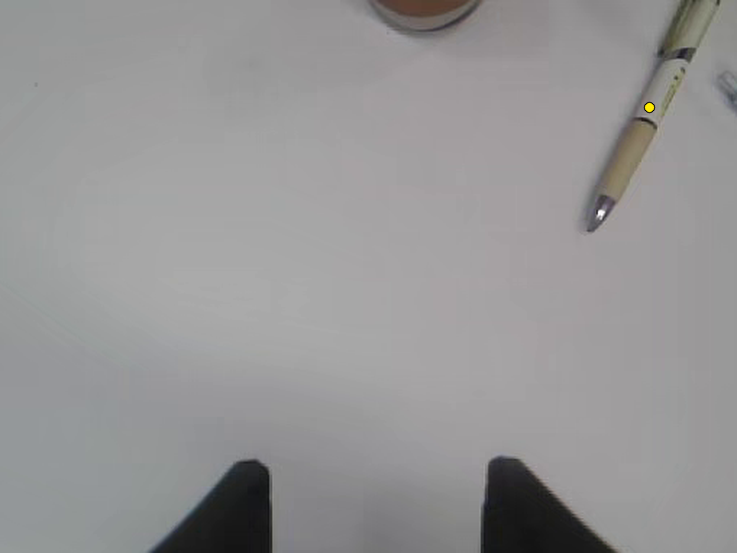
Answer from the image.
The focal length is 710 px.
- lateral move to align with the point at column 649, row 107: 12.5 cm right
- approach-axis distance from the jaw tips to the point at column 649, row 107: 23.7 cm
